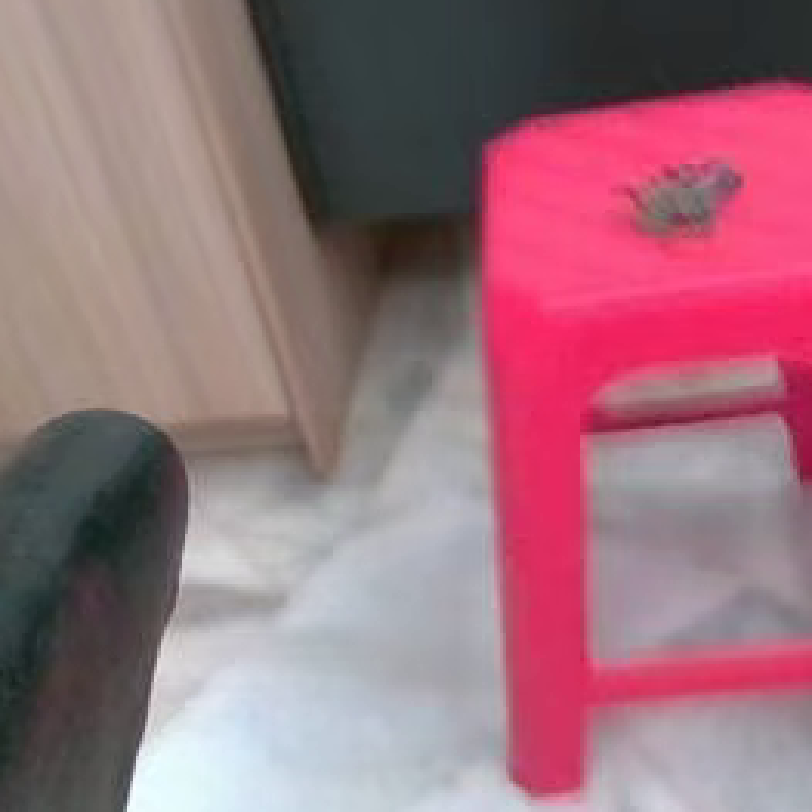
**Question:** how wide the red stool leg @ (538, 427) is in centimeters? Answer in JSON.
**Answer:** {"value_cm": 5.9}

